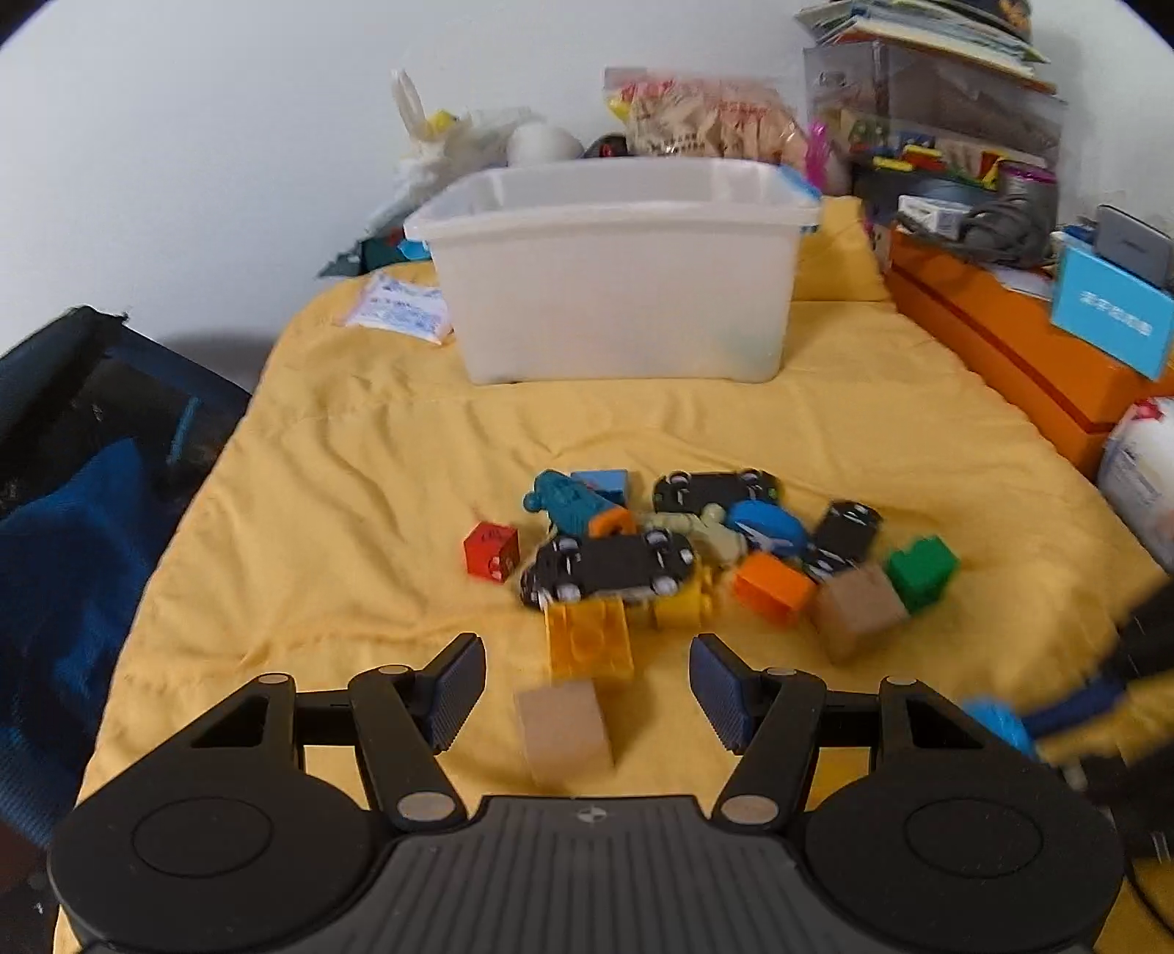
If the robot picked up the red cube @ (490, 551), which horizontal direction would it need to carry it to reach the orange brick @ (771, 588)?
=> Right.
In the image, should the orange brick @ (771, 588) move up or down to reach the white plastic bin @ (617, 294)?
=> Up.
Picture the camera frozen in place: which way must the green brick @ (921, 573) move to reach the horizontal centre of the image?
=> Left.
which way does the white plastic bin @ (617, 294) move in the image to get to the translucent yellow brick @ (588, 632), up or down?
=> Down.
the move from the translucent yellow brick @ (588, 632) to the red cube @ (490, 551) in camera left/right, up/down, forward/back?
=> 0.046 m left, 0.029 m up and 0.045 m forward.
